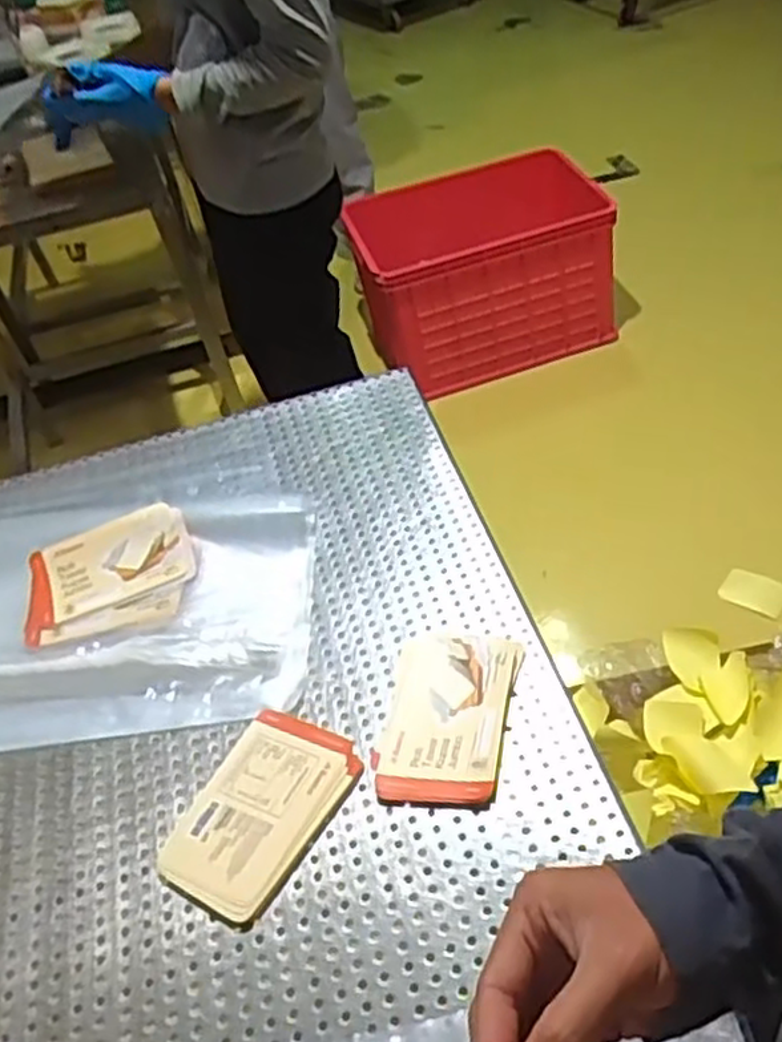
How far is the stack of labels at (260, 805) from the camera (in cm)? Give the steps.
Edges: (326, 728), (197, 905)
Physical size: about 15.4 cm
Size in pixels = sqrt((326 - 197)^2 + (905 - 728)^2) = 219 px
Focal length: about 880 px
Depth = focal length * physical size / size in pixels = 880 * 15.4 / 219 = 61.9 cm
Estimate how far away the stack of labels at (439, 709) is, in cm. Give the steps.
Edges: (463, 634), (427, 805)
Physical size: about 13.2 cm
Size in pixels = sqrt((463 - 427)^2 + (805 - 634)^2) = 175 px
Depth = focal length * physical size / size in pixels = 880 * 13.2 / 175 = 66.4 cm
